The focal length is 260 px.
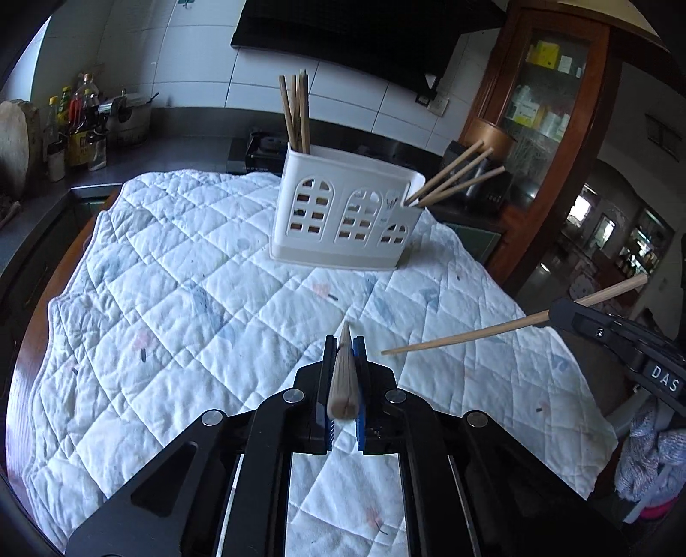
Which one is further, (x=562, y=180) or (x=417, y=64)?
(x=417, y=64)

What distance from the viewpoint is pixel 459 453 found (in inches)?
2.30

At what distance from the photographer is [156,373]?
17.2 centimetres

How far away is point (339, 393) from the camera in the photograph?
77 millimetres

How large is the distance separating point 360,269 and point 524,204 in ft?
3.527

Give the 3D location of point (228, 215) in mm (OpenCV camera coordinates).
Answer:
(-188, -98, 386)

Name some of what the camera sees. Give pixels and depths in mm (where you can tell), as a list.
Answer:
- white utensil holder (347, 217): 316 mm
- chopstick (343, 377): 85 mm
- pot (129, 116)
- wooden cabinet (545, 107)
- white quilted cloth (180, 300): 238 mm

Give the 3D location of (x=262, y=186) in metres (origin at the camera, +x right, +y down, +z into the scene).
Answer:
(-0.171, -0.187, 0.505)

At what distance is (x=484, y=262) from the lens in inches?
43.90

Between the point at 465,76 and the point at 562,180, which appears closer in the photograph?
the point at 562,180

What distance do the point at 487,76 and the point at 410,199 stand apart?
4.431 feet

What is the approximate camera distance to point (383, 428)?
6.9 centimetres

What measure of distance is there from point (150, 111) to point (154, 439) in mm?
1014

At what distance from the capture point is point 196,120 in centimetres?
76.8

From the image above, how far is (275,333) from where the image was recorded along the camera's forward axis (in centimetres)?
24.8

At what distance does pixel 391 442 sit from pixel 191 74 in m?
1.171

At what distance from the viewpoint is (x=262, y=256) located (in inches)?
13.20

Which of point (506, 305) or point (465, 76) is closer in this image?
point (506, 305)
